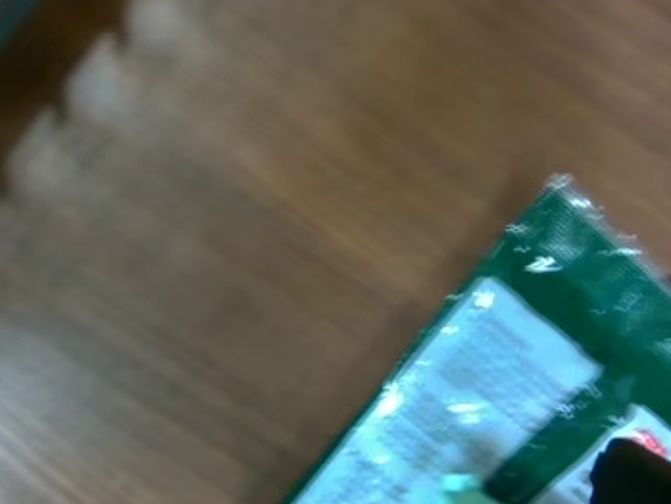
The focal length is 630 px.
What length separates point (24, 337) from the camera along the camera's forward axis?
0.233 metres

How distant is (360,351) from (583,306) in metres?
0.082

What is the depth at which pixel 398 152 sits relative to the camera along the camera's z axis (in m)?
0.240

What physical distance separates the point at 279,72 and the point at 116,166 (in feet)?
0.236

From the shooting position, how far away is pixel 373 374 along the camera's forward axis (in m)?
0.244

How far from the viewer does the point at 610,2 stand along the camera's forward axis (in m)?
0.244

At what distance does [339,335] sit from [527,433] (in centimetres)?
7.7

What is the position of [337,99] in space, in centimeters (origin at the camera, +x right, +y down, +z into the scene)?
(0.0, -5.8, 23.8)

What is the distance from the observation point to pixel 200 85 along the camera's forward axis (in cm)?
23.4

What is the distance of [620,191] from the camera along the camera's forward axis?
24.7cm

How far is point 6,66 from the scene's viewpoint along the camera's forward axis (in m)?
0.228

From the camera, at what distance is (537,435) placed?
23.4 centimetres

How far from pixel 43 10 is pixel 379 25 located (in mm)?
128

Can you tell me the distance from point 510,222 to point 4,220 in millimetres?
195

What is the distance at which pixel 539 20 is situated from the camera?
9.53 inches

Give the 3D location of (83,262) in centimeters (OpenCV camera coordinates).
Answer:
(-9.8, 0.4, 23.4)

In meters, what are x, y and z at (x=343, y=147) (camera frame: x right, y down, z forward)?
(0.002, -0.040, 0.239)

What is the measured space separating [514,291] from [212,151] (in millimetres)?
123
